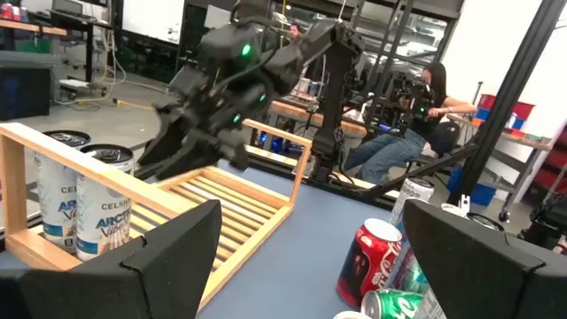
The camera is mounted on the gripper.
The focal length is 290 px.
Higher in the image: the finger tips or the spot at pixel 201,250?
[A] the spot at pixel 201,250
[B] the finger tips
[B]
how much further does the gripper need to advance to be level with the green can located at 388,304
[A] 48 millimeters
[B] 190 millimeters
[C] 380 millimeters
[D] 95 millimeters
[B]
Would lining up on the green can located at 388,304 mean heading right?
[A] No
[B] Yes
[B]
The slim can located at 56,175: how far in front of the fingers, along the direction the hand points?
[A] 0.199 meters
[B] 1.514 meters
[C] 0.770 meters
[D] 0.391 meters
[A]
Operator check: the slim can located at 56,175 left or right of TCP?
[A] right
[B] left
[B]
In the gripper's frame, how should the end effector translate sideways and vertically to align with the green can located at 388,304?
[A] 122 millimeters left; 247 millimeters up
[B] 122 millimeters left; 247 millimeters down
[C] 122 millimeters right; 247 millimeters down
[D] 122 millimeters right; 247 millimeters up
[C]
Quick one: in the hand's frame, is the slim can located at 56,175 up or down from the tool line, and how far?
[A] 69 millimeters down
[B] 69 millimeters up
[A]
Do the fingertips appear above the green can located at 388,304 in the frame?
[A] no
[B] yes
[B]
